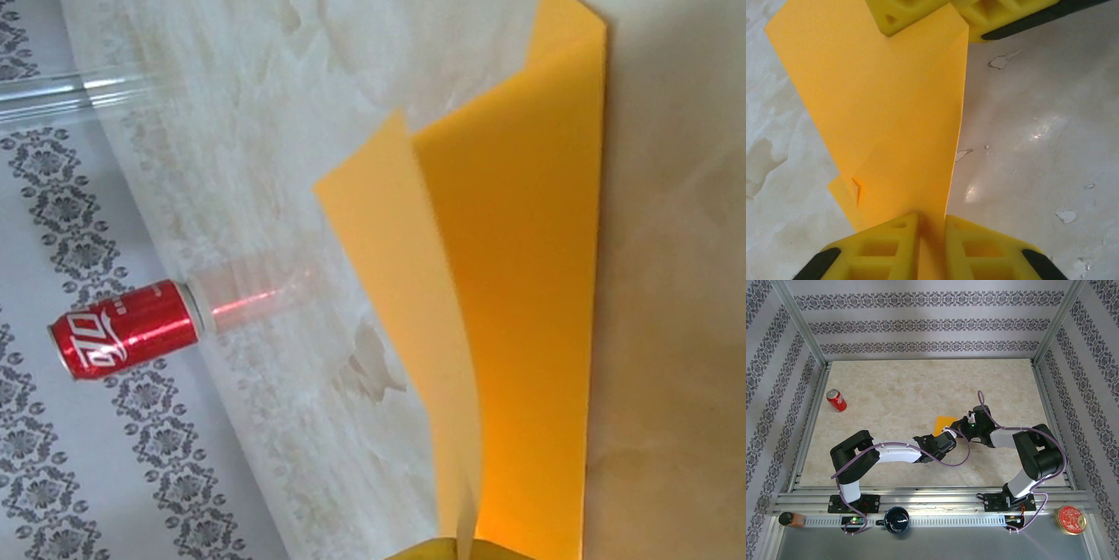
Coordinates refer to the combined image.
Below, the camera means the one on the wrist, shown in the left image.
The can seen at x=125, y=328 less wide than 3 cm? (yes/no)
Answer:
no
